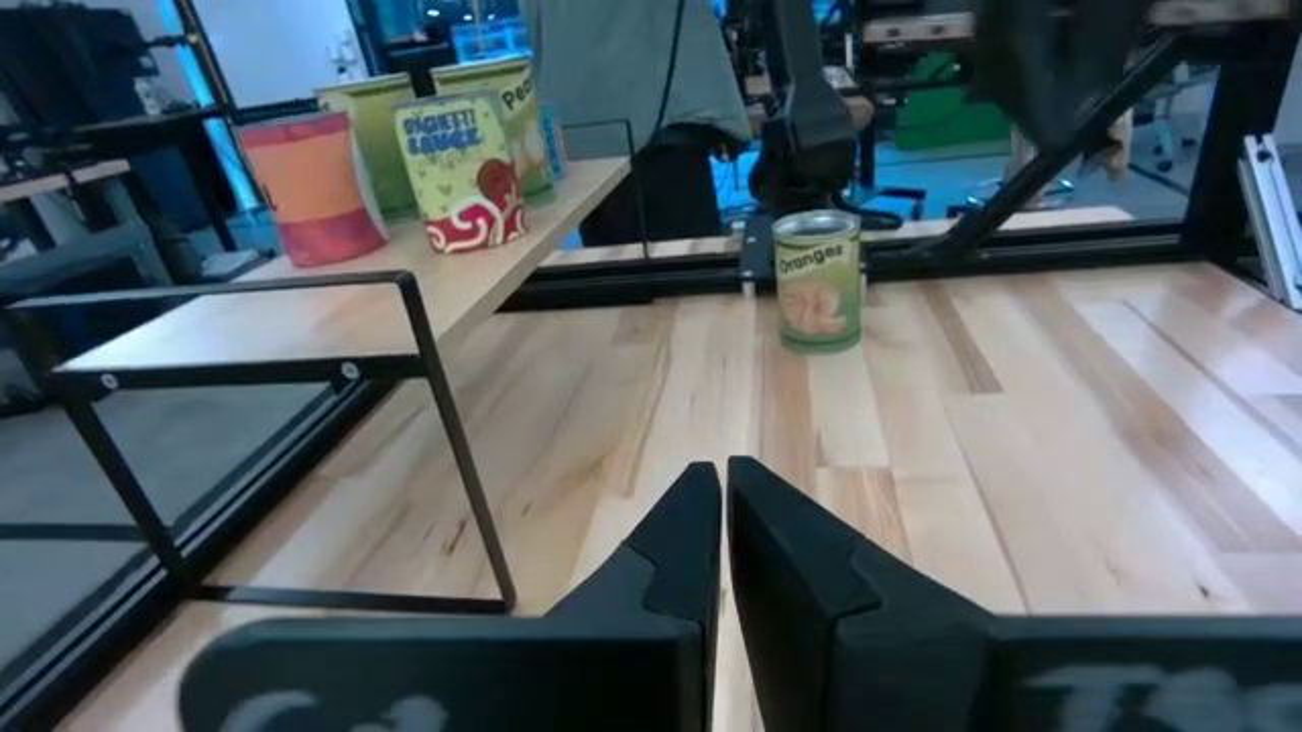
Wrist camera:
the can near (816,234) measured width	0.063 metres
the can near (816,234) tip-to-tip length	0.110 metres
